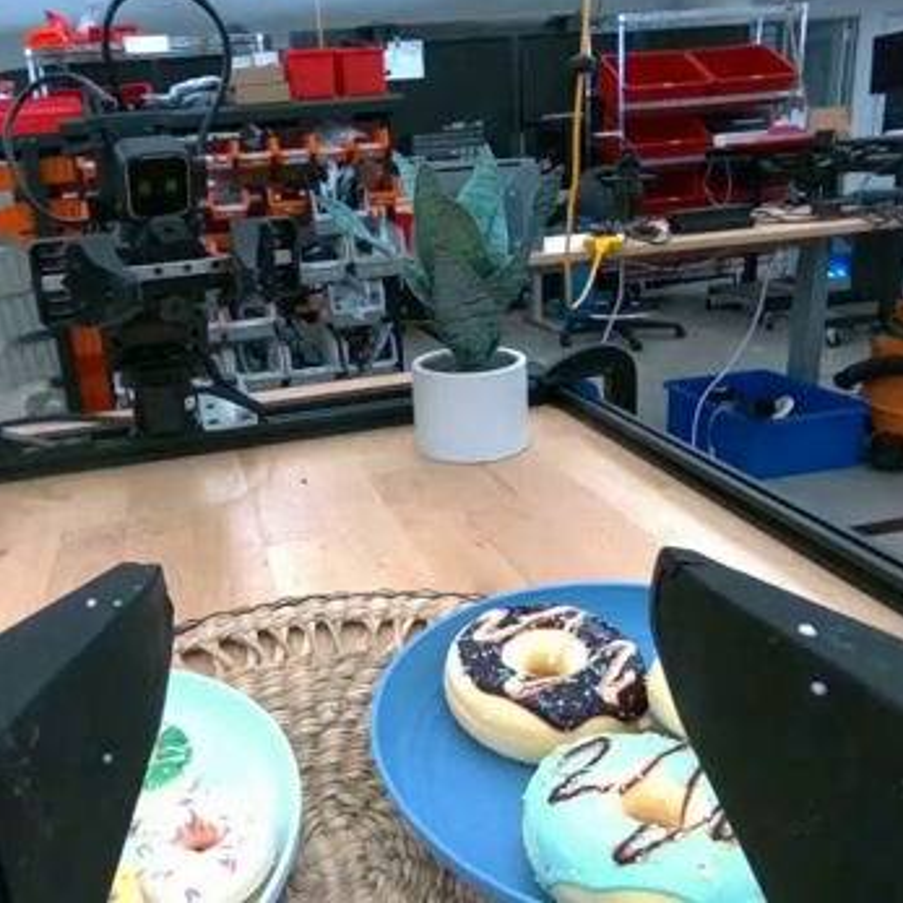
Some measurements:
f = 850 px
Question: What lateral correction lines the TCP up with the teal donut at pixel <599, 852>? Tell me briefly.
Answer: Probably 66 millimeters right.

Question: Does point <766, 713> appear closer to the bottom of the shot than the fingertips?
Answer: Yes.

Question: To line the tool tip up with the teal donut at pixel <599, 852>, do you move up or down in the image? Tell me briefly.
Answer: Go down to aim at the teal donut at pixel <599, 852>.

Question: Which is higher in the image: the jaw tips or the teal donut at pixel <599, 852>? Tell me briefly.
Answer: In the image, the jaw tips appear higher than the teal donut at pixel <599, 852>.

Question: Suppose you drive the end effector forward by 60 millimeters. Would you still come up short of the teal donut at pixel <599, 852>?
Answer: yes

